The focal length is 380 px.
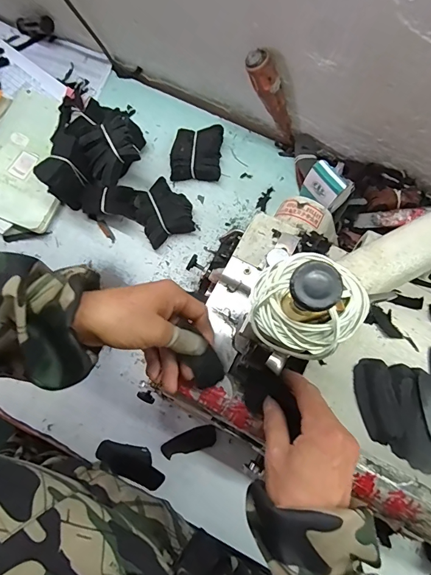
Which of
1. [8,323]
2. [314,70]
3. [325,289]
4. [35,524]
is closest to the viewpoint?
[325,289]

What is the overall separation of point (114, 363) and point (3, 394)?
153mm

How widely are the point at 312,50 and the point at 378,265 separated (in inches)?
11.76

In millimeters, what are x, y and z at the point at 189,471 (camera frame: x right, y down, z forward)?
(-34, 240, 501)

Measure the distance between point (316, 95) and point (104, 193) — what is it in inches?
12.31

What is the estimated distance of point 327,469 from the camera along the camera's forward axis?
0.28 meters

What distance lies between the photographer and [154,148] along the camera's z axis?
60.2 cm

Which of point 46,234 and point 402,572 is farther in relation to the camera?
point 46,234

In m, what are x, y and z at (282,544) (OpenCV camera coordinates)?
(0.044, 0.169, 0.254)

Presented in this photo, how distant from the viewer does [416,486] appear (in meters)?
0.36

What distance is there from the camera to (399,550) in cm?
47.5

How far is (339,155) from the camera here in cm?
58.5

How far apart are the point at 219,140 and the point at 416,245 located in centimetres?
38.6

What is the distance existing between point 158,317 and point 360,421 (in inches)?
8.58

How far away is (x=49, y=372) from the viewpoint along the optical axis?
0.30 metres

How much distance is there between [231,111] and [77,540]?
23.12 inches

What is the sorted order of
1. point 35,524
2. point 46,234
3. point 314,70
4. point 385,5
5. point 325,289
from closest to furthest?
1. point 325,289
2. point 35,524
3. point 385,5
4. point 314,70
5. point 46,234

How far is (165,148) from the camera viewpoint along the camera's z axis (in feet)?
1.98

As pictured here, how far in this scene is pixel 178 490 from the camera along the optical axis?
1.626ft

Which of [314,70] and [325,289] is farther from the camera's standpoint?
[314,70]

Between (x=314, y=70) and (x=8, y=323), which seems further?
(x=314, y=70)

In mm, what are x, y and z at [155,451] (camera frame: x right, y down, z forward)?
(-79, 216, 505)

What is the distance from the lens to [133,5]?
1.686 ft
